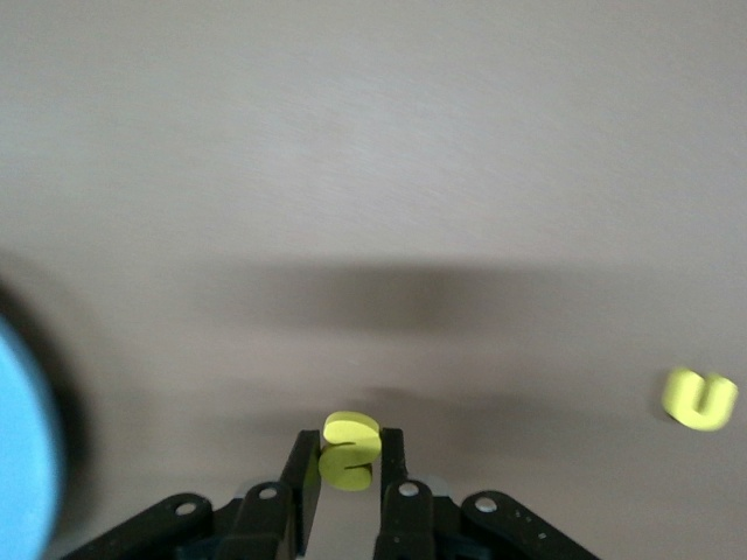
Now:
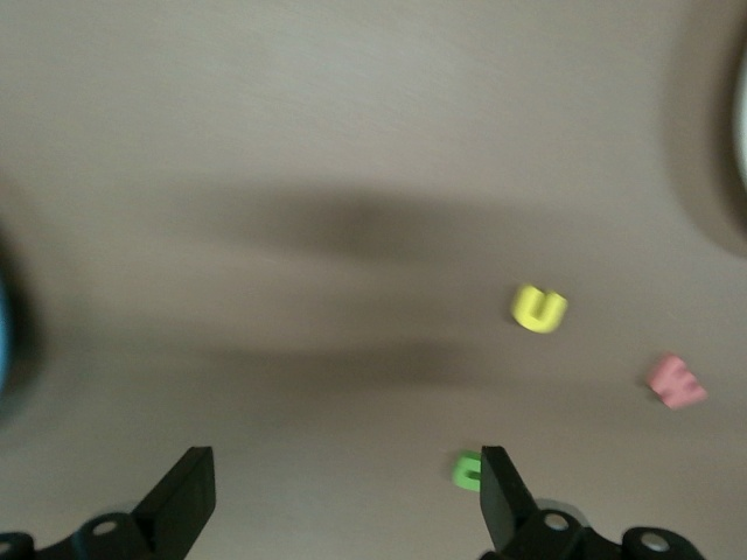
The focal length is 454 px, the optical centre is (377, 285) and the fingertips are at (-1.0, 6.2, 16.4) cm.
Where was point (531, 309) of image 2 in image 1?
[691, 401]
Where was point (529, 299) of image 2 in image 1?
[686, 388]
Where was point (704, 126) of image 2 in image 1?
out of view
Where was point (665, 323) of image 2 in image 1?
out of view
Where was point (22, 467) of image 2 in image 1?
out of view
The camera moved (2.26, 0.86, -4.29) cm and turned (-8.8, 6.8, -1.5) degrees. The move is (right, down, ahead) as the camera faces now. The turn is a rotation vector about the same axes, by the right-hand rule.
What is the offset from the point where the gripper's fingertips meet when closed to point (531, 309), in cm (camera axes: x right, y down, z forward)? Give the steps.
In image 1: (691, 401)
Lens distortion: small
With the camera's turn undone = (691, 401) rotated by (8.8, -6.8, 1.5) degrees = (608, 330)
Disparity in x = 608 - 531 = 77 px
Pixels from centre = 608 - 377 = 231 px
Depth = (focal length * move right - pixels from centre * move ahead) / disparity = (454 * 2.26 - 231 * (-4.29)) / 77 = (1026.04 - (-990.99)) / 77 = 2017.03 / 77 = 26.2 cm
Right of the camera = (x - centre x) * depth / focal length = (531 - 377) * 26.2 / 454 = 8.9 cm
Down from the camera = (y - centre y) * depth / focal length = (309 - 285) * 26.2 / 454 = 1.4 cm
Offset = (right, down, depth) - fingertips = (8.9, 1.4, 26.2) - (-1.0, 6.2, 16.4) = (9.9, -4.8, 9.8) cm
Would closing now pinch that exact spot? no
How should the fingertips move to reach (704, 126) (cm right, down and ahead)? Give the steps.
In image 1: out of view, so can't triangulate
Estimated depth ≈ 23.5 cm
Right of the camera ≈ 17.2 cm
Down from the camera ≈ -8.3 cm
Offset = (right, down, depth) - fingertips = (17.2, -8.3, 23.5) - (-1.0, 6.2, 16.4) = (18.2, -14.5, 7.1) cm
Would closing now pinch that exact spot? no
